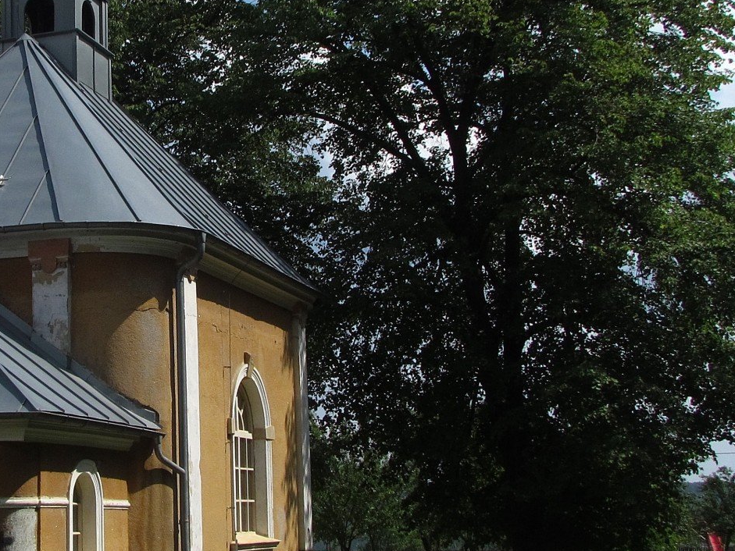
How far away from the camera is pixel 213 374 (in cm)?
1727

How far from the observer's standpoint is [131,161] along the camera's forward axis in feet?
58.2

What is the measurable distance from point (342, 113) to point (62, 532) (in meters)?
14.1

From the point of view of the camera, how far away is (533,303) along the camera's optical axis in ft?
78.9

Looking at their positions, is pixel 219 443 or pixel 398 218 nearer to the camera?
pixel 219 443

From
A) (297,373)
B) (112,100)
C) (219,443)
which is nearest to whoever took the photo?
(219,443)

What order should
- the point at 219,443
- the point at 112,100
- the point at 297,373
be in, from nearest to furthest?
the point at 219,443 → the point at 297,373 → the point at 112,100

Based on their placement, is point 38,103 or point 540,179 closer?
point 38,103

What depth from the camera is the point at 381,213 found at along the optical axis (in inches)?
930

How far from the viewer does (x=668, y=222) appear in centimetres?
2152

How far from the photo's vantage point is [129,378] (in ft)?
50.3

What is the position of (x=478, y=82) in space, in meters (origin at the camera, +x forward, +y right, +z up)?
(23.83, 2.04, 3.64)

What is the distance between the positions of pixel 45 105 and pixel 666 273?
10780 mm

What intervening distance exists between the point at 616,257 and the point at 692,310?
5.08ft

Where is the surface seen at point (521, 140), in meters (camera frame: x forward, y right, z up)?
(22.33, 2.66, 2.38)

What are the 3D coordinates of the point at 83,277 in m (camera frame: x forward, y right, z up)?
(15.40, -3.60, -0.02)

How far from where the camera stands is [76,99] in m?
18.9

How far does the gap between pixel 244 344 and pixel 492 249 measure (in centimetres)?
742

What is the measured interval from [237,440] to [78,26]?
7.89 m

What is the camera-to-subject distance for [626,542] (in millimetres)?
24702

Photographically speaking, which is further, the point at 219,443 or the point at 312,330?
the point at 312,330

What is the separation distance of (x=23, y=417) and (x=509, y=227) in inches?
534

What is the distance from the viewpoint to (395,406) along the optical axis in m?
24.9
